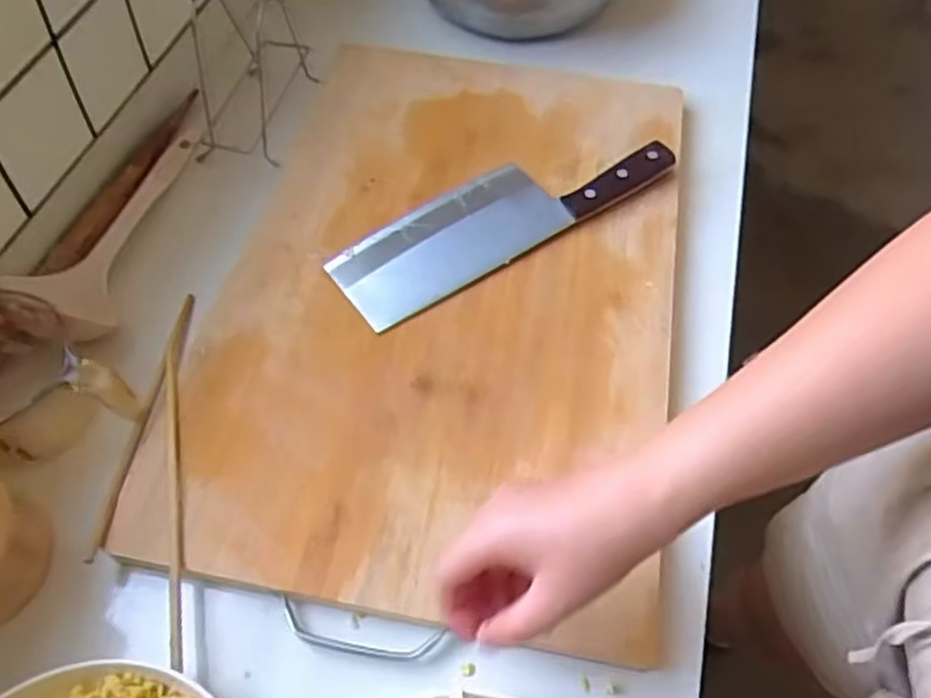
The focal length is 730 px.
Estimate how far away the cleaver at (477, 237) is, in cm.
62.6
